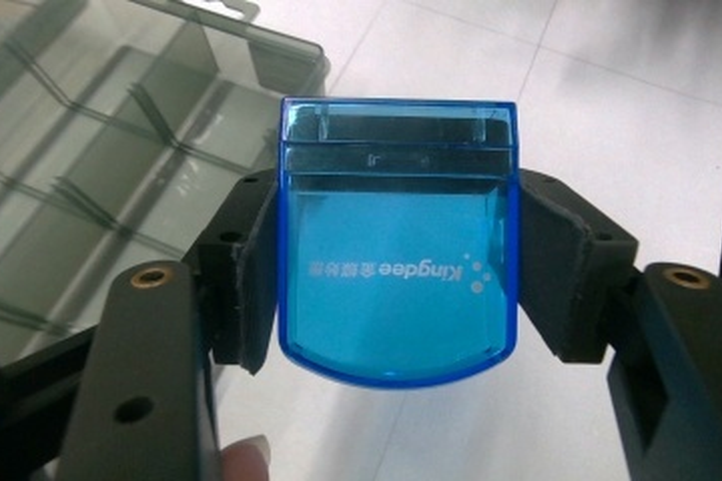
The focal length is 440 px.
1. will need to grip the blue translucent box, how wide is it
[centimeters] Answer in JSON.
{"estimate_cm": 5.1}
